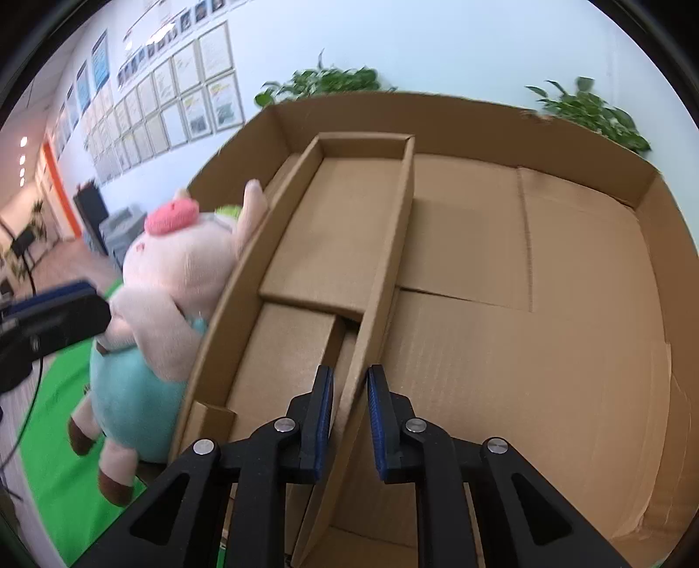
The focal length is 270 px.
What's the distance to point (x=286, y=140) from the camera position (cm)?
24 cm.
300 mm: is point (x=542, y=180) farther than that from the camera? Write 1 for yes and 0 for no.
0
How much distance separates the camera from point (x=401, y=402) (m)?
0.09 m.
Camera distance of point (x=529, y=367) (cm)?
13 cm.
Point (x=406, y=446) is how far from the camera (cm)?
7 cm.
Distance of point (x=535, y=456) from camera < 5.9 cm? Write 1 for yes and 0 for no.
0
